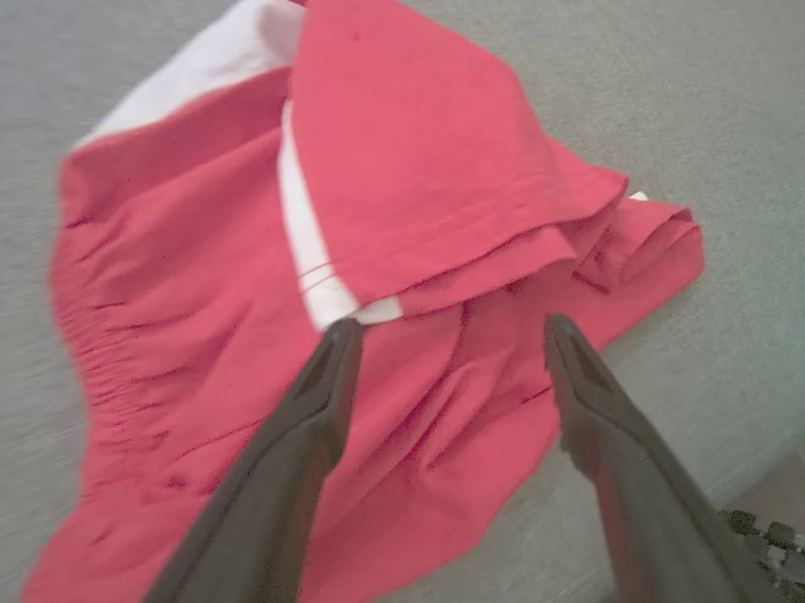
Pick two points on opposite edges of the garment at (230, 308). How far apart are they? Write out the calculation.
Physical span ≈ 19.1 cm
Endpoints: (61, 169), (489, 521)
Apparent span = √((489 - 61)² + (521 - 169)²) = 554 px
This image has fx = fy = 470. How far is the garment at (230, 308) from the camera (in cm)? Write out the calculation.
Distance from the camera = focal length · physical span / apparent span = 470 · 19.1 / 554 = 16.2 cm
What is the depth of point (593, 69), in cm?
28.0
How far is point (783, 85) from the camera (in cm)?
33.8
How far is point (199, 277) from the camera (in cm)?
16.5
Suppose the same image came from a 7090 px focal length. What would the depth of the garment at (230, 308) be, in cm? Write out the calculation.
Distance from the camera = focal length · physical span / apparent span = 7090 · 19.1 / 554 = 244.4 cm
